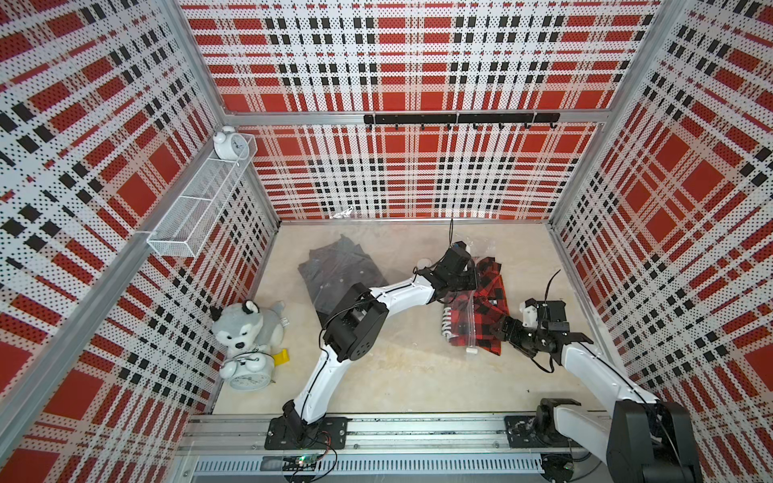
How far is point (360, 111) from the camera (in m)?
0.919
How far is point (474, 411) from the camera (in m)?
0.796
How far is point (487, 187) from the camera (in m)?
1.179
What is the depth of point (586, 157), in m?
1.022
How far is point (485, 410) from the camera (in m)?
0.791
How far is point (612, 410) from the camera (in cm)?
47.2
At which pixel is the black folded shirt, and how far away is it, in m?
(331, 266), 1.021 m
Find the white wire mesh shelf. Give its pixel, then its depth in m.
(186, 226), 0.707 m
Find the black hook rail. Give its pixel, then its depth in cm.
(422, 119), 90.4 cm
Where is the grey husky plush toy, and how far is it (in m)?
(244, 327), 0.739 m
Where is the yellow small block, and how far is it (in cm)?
(283, 357), 85.9 cm
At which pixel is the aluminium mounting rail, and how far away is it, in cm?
(368, 434), 76.0 cm
